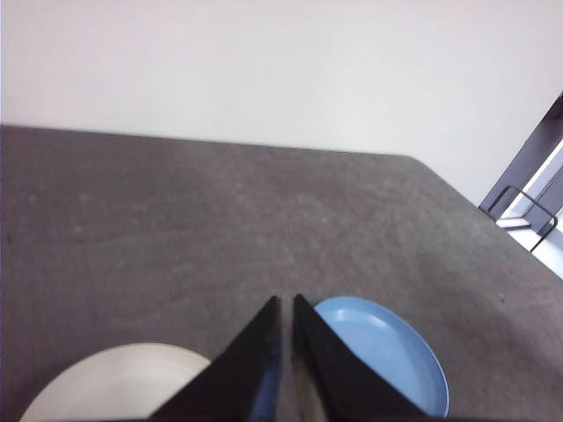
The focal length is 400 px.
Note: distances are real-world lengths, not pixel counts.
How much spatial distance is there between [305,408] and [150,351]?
364 millimetres

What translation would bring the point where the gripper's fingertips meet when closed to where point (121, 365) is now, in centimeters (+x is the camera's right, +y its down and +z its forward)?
(-16.8, 12.5, 28.0)

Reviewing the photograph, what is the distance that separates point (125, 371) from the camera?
405 mm

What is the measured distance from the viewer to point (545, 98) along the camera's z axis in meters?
1.37

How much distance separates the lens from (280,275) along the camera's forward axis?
606 mm

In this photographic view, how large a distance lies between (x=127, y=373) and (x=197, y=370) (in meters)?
0.07

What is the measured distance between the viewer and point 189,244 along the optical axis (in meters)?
0.59

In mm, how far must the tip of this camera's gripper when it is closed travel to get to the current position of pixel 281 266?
503

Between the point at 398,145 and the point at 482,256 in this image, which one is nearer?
the point at 482,256

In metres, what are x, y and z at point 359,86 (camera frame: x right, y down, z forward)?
(0.169, -0.297, 0.952)

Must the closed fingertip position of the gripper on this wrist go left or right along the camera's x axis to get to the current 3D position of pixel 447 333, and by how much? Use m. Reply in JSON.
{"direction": "right", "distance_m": 0.253}

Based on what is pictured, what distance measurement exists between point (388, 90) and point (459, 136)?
41.7cm

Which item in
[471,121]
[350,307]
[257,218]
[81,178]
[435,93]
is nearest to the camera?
[350,307]

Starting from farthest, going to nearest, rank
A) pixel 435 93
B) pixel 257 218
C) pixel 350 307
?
pixel 435 93, pixel 257 218, pixel 350 307

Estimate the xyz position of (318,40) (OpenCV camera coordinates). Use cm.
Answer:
(6.1, -34.8, 81.3)

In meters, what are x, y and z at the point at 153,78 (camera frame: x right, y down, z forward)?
(-0.240, -0.237, 0.715)

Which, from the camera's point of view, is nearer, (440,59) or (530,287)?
(530,287)

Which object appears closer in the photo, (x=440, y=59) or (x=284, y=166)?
(x=284, y=166)

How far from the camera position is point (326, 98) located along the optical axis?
929mm

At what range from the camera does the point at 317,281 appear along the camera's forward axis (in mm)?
627

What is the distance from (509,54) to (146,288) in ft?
3.80

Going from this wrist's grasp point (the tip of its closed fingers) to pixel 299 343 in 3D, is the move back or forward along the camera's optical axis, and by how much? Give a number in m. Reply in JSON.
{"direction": "back", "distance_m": 0.024}

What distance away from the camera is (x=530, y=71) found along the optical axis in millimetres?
1236

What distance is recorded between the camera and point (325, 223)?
767 millimetres

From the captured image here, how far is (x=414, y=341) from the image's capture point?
22.26 inches

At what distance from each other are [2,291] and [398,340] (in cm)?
49.3

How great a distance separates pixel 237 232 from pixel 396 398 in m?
0.59
